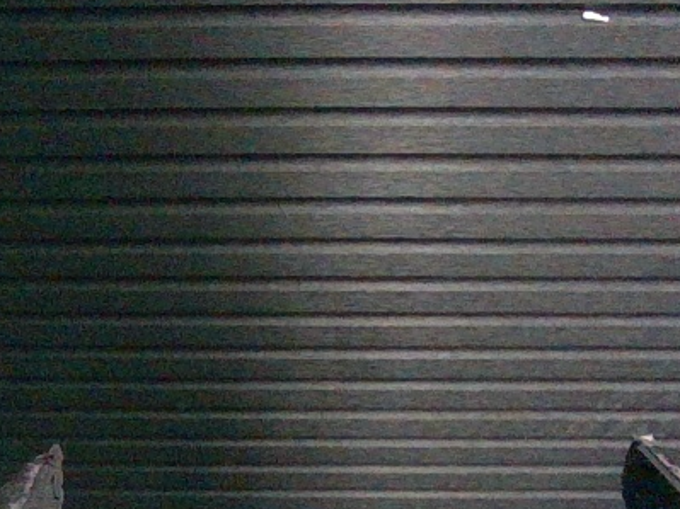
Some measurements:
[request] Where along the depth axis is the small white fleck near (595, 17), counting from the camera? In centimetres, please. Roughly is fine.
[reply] About 33 cm.
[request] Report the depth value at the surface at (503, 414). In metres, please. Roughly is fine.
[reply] It's 0.44 m away.
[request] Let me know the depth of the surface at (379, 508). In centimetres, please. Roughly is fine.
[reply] Looks like 46 cm.
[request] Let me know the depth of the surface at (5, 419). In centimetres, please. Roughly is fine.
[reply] The depth is 40 cm.
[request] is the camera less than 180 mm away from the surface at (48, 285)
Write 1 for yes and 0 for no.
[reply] 0
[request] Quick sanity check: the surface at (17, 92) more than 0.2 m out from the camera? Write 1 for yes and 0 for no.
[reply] 1
